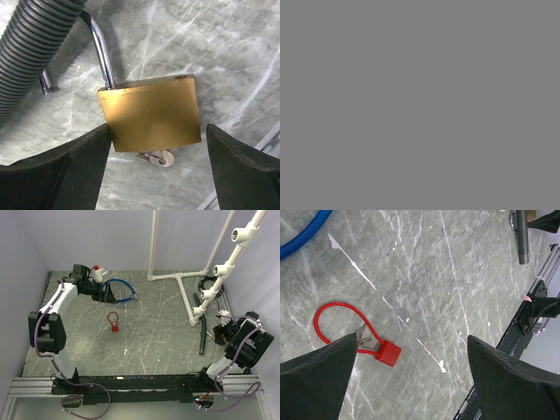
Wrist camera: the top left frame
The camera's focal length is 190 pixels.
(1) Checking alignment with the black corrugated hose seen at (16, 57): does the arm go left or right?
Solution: Left, no doubt.
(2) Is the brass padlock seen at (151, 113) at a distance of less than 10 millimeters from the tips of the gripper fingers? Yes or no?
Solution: no
